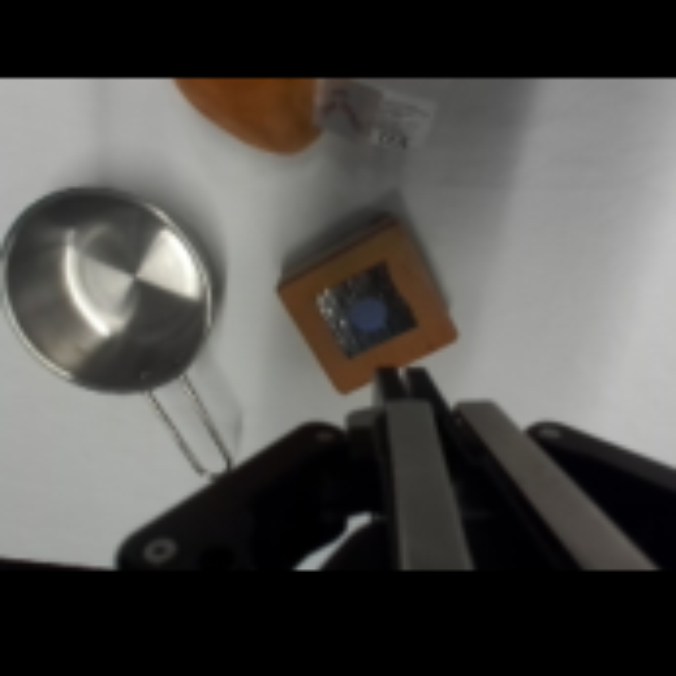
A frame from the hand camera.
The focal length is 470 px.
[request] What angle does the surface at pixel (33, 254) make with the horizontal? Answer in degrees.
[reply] 79
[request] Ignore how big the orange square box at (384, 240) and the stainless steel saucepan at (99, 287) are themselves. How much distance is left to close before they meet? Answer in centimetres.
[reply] 4.2
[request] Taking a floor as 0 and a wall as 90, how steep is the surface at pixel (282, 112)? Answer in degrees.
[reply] 34
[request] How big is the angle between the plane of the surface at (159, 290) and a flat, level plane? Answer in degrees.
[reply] 1
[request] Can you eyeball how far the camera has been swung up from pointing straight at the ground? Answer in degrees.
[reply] 21
